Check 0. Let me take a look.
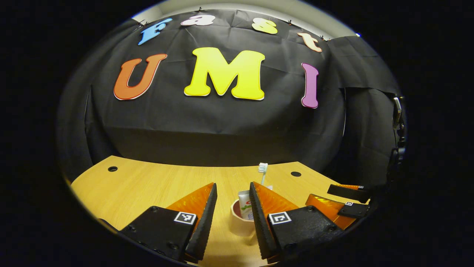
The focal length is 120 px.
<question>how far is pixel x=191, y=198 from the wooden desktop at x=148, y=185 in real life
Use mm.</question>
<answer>~322 mm</answer>
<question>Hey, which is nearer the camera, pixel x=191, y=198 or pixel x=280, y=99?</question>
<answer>pixel x=191, y=198</answer>
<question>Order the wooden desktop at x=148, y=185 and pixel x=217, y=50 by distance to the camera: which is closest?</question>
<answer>the wooden desktop at x=148, y=185</answer>
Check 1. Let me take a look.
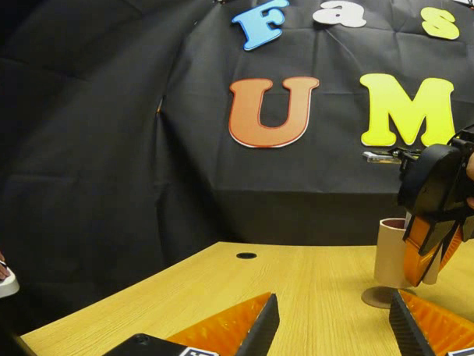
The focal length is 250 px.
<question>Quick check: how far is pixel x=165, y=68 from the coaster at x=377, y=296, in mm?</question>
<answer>~912 mm</answer>
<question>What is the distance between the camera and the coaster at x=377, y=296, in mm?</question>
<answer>~280 mm</answer>
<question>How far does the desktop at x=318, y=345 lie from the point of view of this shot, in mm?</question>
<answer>~193 mm</answer>
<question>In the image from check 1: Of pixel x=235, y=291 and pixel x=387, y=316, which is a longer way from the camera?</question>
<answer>pixel x=235, y=291</answer>
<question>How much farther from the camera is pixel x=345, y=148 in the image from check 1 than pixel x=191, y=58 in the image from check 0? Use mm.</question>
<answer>274 mm</answer>
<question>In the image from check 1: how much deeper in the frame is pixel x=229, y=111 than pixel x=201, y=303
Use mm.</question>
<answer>~460 mm</answer>
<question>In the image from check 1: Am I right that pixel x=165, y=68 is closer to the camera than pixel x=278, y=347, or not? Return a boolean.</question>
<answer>false</answer>
